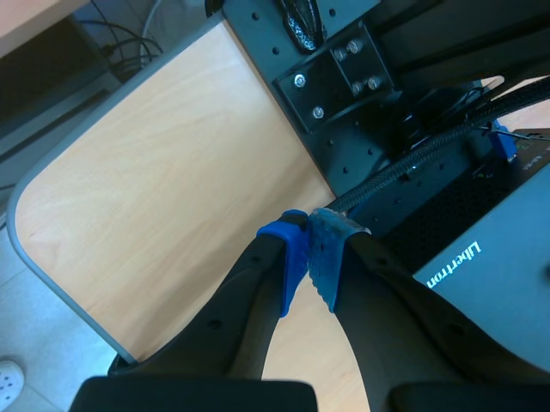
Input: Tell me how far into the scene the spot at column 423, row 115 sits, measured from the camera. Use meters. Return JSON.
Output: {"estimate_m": 0.263}
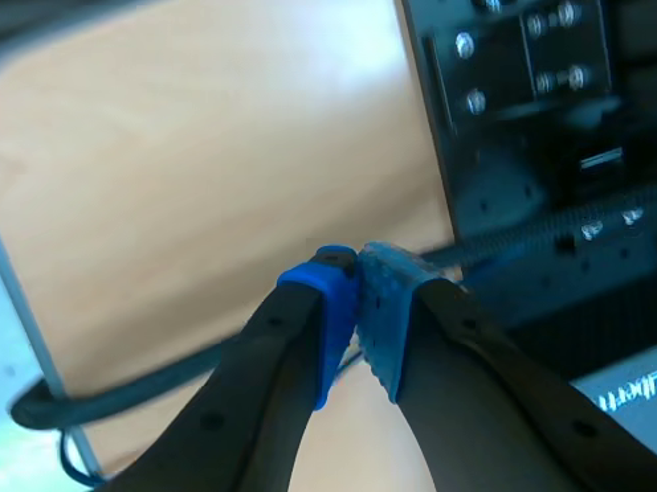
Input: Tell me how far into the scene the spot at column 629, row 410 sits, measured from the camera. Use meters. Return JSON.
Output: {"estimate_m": 0.272}
